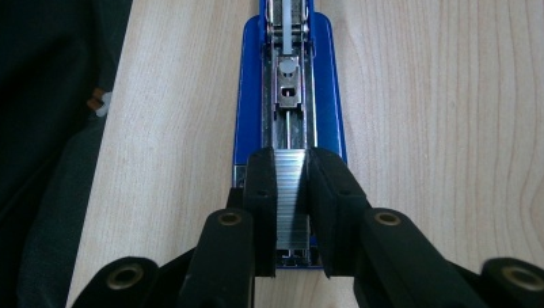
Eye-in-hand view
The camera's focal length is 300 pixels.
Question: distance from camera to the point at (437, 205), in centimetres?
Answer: 14.7 cm.

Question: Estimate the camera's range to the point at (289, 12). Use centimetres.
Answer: 13.5 cm.

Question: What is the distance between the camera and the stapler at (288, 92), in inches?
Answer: 5.2 in.

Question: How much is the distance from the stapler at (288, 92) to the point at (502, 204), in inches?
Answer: 4.7 in.

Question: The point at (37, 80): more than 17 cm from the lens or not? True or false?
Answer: True.

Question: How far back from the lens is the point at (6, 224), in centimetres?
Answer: 20.1 cm.

